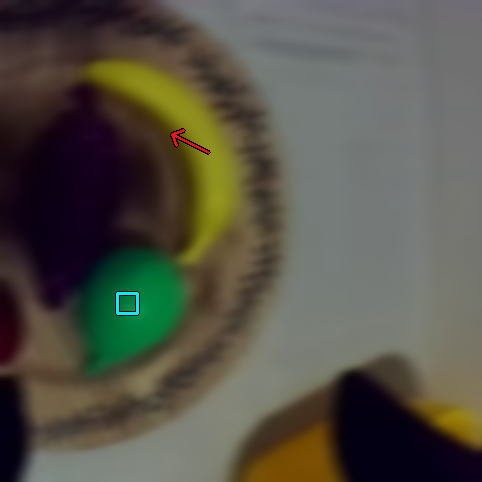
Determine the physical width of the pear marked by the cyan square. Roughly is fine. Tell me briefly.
roughly 0.06 metres

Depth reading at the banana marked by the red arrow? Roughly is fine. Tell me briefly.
I'd say 0.34 metres.

